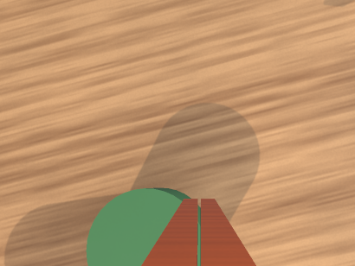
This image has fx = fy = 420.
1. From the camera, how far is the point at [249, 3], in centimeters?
about 19.4 cm
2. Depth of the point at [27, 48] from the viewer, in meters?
about 0.209 m
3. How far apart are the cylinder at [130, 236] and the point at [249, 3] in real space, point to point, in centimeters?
about 11.9 cm
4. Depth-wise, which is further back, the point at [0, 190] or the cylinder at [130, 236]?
the point at [0, 190]
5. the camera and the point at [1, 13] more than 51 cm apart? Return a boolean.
false
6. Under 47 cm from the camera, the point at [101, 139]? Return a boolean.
true
